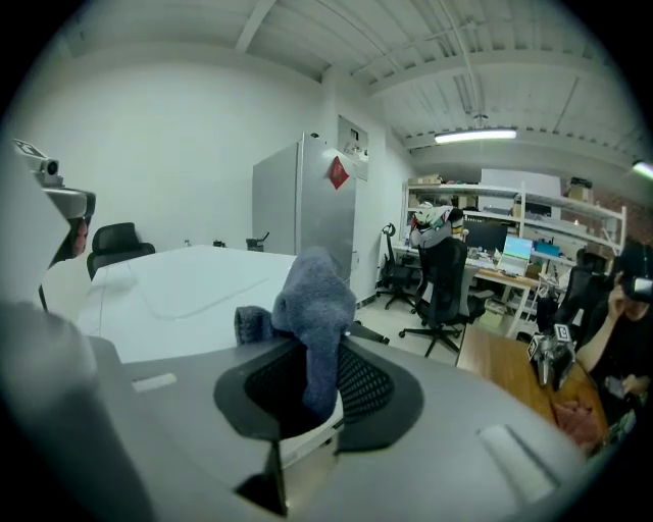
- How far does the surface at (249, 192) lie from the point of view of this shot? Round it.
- 4 ft
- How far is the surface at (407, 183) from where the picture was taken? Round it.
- 8 ft
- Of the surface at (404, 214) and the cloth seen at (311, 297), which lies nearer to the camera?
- the cloth seen at (311, 297)
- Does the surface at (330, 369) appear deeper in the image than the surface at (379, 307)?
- no
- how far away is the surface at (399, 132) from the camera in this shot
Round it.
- 7 ft
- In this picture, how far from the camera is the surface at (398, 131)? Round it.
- 7 ft
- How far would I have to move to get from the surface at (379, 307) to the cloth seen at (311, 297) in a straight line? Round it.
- 7 ft
